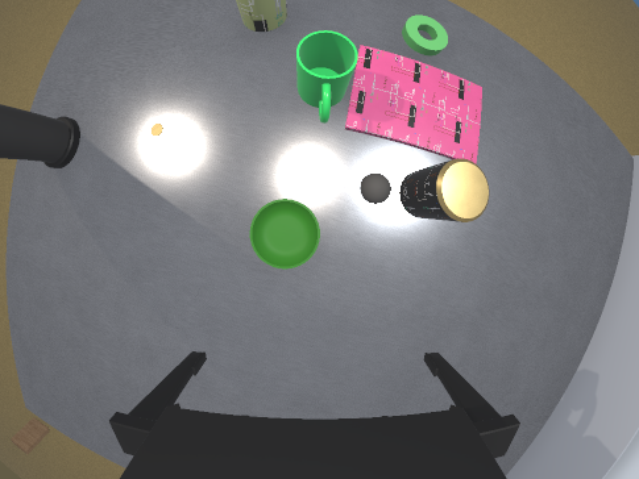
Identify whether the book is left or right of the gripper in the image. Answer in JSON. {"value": "right"}
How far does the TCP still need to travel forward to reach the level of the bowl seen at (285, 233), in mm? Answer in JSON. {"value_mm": 263}
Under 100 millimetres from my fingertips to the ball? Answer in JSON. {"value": false}
